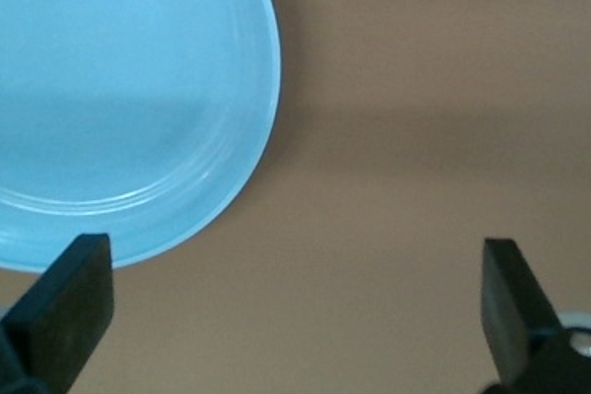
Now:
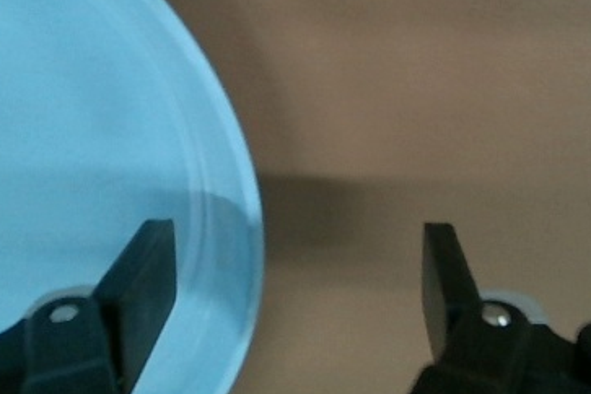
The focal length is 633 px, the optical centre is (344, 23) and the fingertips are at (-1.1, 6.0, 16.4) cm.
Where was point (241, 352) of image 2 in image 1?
[235, 193]
